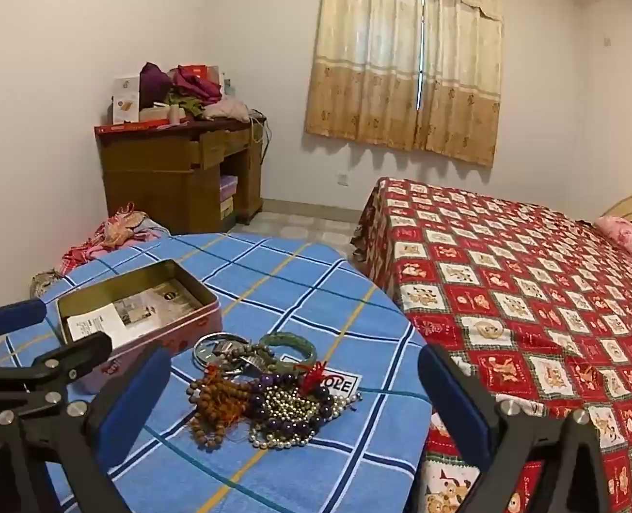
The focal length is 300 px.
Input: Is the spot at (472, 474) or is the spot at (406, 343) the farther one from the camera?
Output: spot at (406, 343)
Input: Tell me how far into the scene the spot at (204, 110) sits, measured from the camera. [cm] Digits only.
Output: 147.3
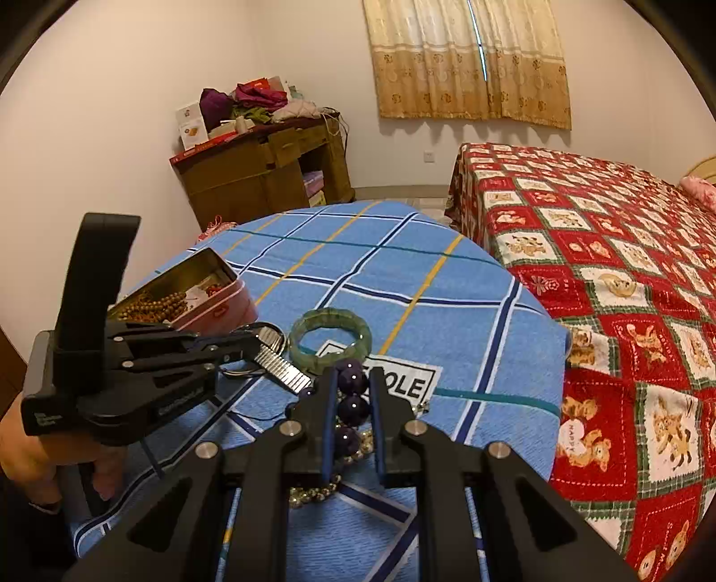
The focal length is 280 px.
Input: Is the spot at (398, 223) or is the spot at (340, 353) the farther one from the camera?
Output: spot at (398, 223)
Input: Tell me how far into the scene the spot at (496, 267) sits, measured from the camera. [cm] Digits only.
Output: 23.7
